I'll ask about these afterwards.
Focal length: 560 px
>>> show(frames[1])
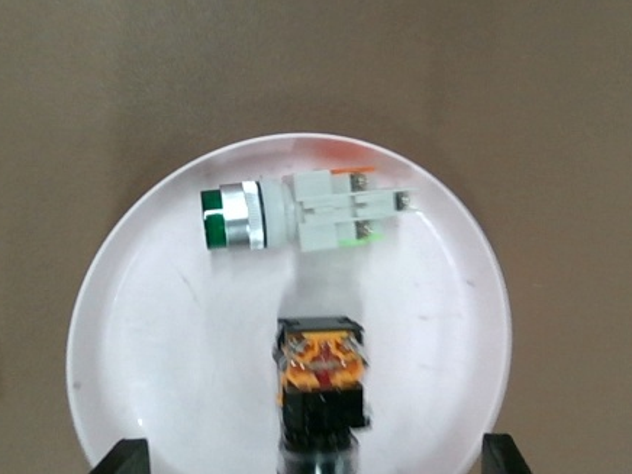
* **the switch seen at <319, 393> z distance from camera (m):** 0.22
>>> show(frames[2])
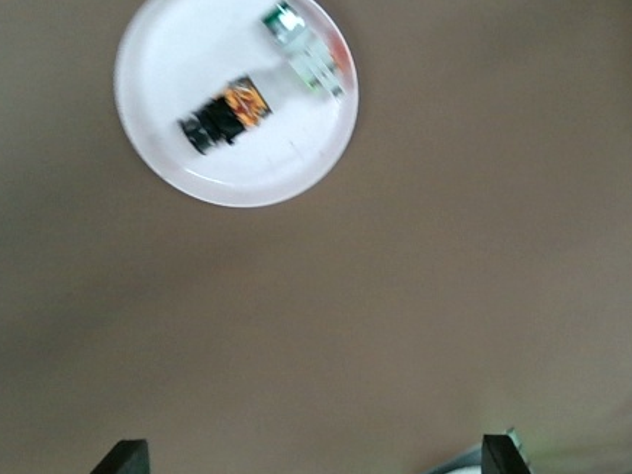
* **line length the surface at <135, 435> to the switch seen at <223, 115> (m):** 0.36
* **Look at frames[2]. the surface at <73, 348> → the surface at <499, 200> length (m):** 0.43
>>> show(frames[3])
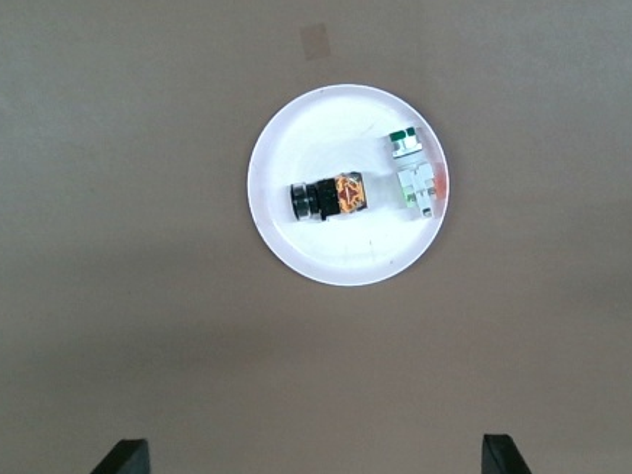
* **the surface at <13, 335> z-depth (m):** 0.58
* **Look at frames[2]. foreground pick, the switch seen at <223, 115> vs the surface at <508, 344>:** switch seen at <223, 115>
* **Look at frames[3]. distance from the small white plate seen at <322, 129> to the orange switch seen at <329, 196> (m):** 0.06
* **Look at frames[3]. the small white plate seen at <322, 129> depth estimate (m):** 0.52
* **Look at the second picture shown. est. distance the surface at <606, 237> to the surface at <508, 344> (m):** 0.16
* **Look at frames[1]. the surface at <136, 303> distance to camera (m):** 0.23
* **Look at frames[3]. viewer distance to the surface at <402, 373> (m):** 0.56
